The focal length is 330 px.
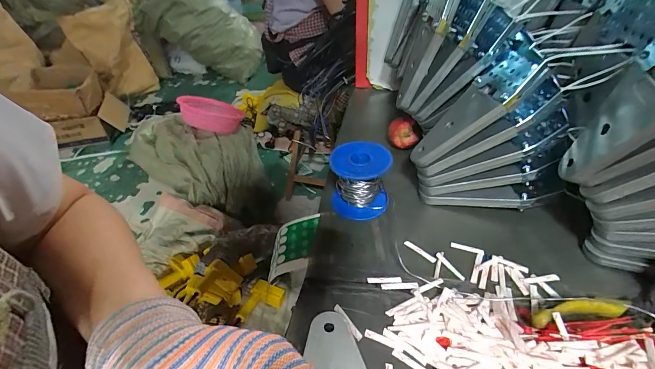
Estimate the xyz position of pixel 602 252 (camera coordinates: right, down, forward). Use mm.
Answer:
(248, 61, 296)

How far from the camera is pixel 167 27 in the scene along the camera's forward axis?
82.54 inches

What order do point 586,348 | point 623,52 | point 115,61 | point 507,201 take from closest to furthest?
point 586,348 → point 623,52 → point 507,201 → point 115,61

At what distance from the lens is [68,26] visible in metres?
1.940

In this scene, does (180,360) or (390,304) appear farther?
(390,304)

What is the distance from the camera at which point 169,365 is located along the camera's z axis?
131mm

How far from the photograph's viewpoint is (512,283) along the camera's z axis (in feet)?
0.949

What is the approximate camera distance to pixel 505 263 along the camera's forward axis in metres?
0.300

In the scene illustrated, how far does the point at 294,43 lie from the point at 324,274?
3.035 feet

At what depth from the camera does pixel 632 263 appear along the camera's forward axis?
0.285 metres

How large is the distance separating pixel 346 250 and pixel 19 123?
281mm

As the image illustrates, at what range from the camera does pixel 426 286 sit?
0.939ft

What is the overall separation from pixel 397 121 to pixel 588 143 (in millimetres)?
211

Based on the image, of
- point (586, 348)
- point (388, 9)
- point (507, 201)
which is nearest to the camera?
point (586, 348)

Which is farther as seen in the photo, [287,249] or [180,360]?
[287,249]

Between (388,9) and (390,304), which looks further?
(388,9)

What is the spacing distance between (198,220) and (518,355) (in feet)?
4.464

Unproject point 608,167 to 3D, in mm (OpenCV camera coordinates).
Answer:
(224, -13, 262)

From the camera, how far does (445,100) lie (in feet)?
1.233

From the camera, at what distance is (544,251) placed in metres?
0.317

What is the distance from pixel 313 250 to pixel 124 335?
194mm

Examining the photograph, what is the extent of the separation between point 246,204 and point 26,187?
131.0 cm

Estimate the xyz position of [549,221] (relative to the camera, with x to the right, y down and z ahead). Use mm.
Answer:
(238, 39, 353)
